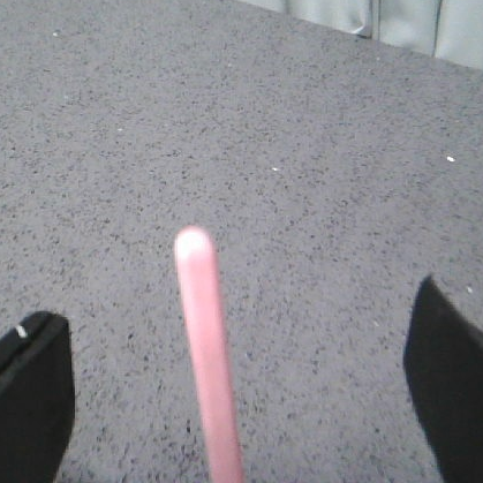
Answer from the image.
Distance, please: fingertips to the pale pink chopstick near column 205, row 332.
0.010 m

